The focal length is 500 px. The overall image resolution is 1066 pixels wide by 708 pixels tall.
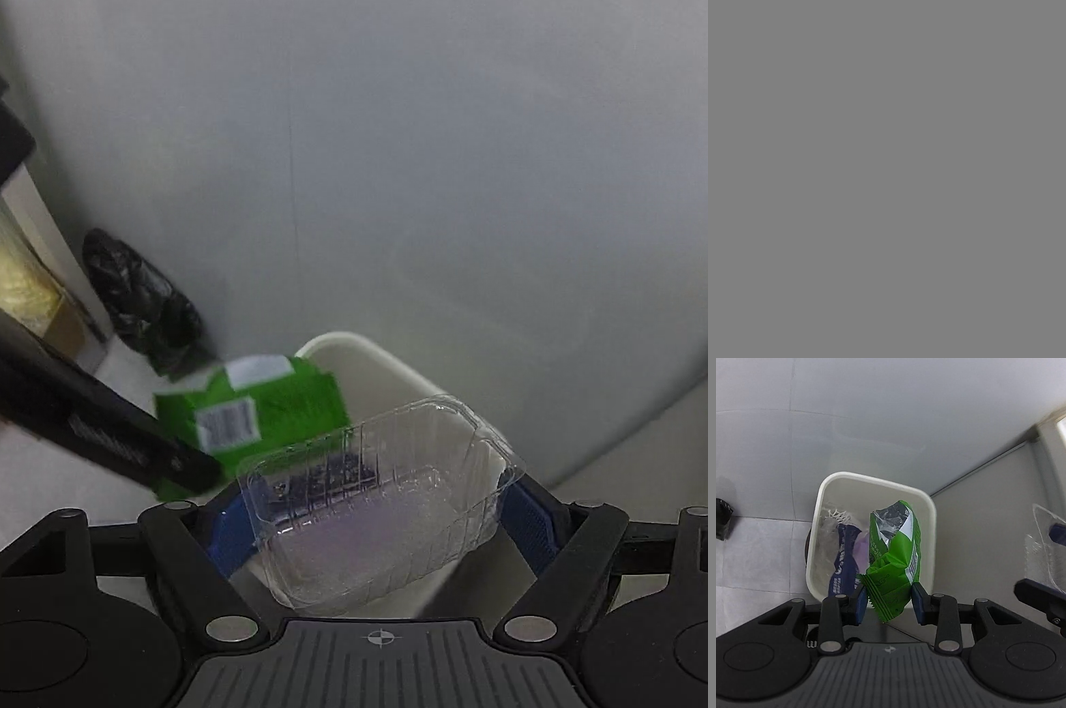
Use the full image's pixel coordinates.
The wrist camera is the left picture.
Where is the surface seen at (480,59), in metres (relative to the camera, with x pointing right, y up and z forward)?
(0.065, 0.156, 0.232)

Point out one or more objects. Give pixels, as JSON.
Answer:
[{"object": "green wrapper", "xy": [259, 412]}, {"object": "bin", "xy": [382, 364]}, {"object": "clear plastic tray", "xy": [382, 514]}]

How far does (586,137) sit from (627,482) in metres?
0.265

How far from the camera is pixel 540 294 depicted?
333 millimetres

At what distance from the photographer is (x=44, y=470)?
83.3 centimetres

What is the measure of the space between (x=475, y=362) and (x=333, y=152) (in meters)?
0.216

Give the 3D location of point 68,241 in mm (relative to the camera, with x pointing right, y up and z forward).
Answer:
(-577, 225, 894)

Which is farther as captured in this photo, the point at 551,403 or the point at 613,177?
the point at 551,403

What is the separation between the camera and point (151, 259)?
2.429 ft

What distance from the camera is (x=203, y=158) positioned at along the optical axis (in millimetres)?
456

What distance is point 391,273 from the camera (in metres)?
0.418

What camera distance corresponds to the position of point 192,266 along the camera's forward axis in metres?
0.660

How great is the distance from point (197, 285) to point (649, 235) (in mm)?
600

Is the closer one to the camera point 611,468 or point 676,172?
point 676,172

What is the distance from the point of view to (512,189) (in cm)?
28.5

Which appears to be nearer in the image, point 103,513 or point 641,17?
point 641,17

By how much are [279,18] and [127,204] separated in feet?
1.480

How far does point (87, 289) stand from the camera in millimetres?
834
